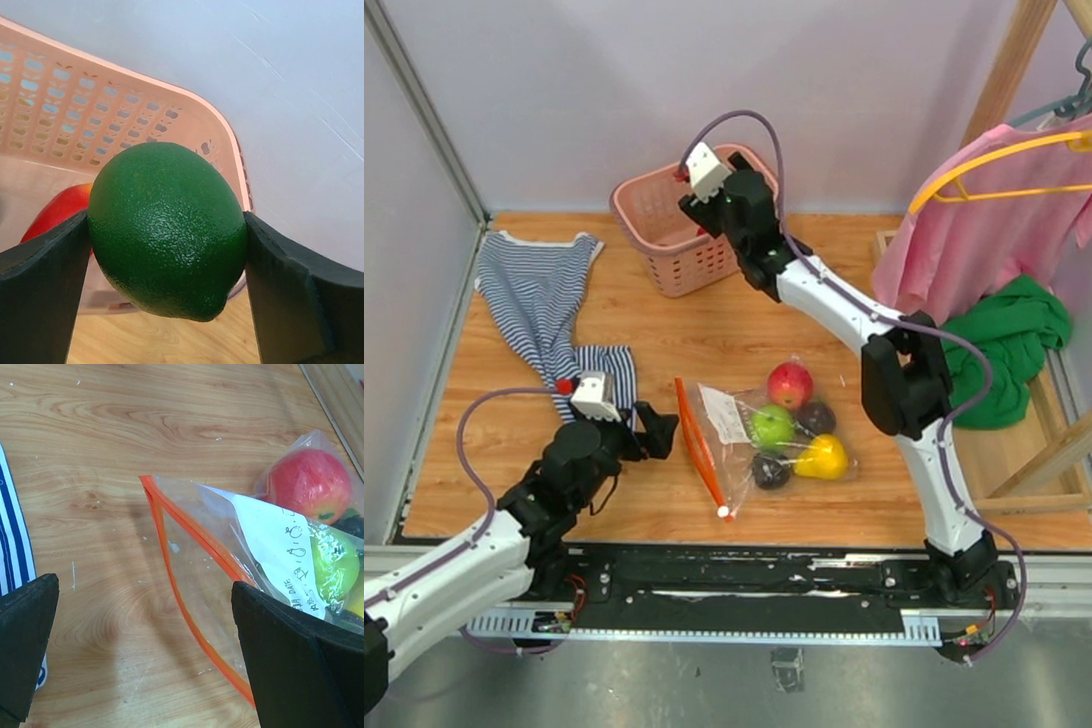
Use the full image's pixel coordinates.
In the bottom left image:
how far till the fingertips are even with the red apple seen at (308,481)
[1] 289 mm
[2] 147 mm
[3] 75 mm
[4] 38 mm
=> [2] 147 mm
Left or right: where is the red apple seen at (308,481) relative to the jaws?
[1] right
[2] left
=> [1] right
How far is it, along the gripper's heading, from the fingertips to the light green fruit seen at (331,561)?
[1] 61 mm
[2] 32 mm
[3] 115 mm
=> [1] 61 mm
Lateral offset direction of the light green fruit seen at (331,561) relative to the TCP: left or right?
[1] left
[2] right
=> [2] right
